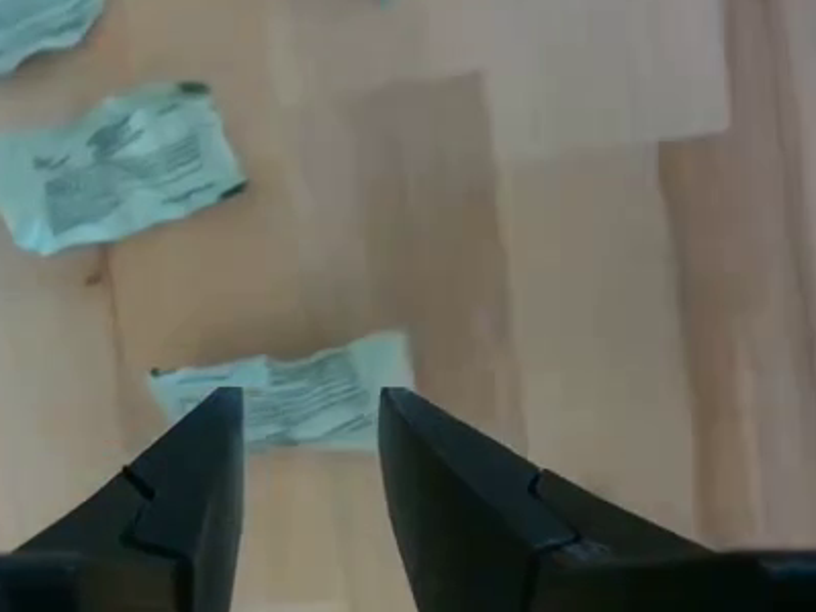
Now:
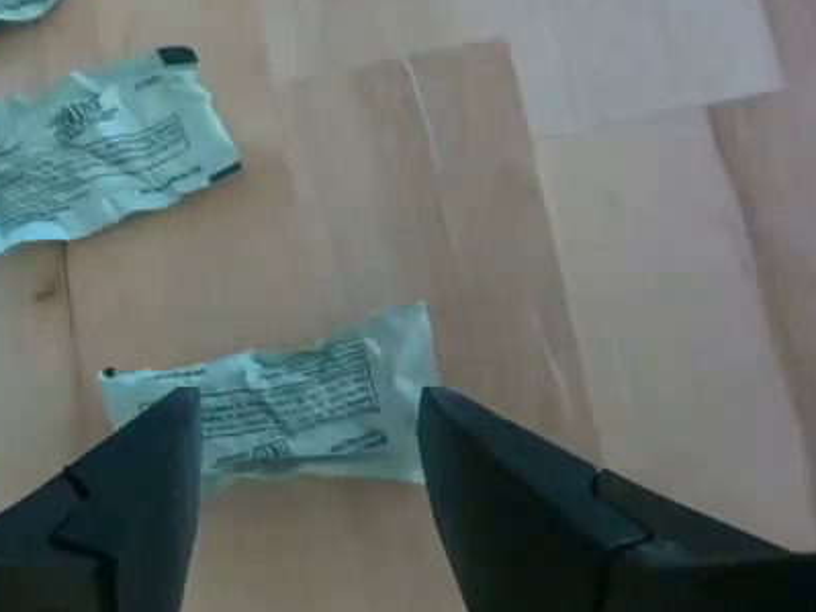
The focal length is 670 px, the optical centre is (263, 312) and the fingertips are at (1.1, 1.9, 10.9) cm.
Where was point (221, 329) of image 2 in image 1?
[229, 321]
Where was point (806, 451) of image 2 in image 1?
[696, 446]
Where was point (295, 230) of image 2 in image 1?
[289, 240]
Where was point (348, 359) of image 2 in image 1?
[339, 367]
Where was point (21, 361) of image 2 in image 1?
[75, 341]
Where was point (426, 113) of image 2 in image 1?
[406, 140]
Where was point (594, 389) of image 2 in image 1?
[526, 384]
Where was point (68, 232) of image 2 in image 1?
[107, 234]
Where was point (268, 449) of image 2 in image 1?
[277, 437]
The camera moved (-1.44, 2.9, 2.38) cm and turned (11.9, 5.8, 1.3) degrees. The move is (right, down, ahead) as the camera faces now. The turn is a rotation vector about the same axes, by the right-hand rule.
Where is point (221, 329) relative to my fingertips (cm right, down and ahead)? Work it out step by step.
Same point in image 1: (229, 321)
Lens distortion: small
Corrected for the turn = (229, 321) rotated by (-11.9, -5.8, -1.3) degrees = (160, 465)
Disparity in y = 465 - 329 = 136 px
Pixels from centre = 465 - 312 = 153 px
Depth = (focal length * move down - pixels from centre * move ahead) / disparity = (670 * 2.9 - 153 * 2.38) / 136 = (1943 - 364.14) / 136 = 1578.86 / 136 = 11.6 cm
Right of the camera = (x - centre x) * depth / focal length = (221 - 263) * 11.6 / 670 = -0.7 cm
Down from the camera = (y - centre y) * depth / focal length = (329 - 312) * 11.6 / 670 = 0.3 cm
Offset = (right, down, depth) - fingertips = (-0.7, 0.3, 11.6) - (1.1, 1.9, 10.9) = (-1.8, -1.6, 0.7) cm
Is that point where the fingertips would close? maybe
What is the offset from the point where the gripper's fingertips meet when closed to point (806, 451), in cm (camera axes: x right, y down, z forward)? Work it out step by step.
Same point in image 1: (696, 446)
Lens distortion: small
Corrected for the turn = (696, 446) rotated by (-11.9, -5.8, -1.3) degrees = (633, 577)
Disparity in x = 633 - 806 = -173 px
Pixels from centre = 633 - 263 = 370 px
Depth = (focal length * move right - pixels from centre * move ahead) / disparity = (670 * (-1.44) - 370 * 2.38) / (-173) = (-964.8 - 880.6) / (-173) = -1845.4 / (-173) = 10.7 cm
Right of the camera: about 8.8 cm
Down from the camera: about 2.3 cm
Offset = (right, down, depth) - fingertips = (8.8, 2.3, 10.7) - (1.1, 1.9, 10.9) = (7.7, 0.4, -0.2) cm
Is that point where the fingertips would close? no
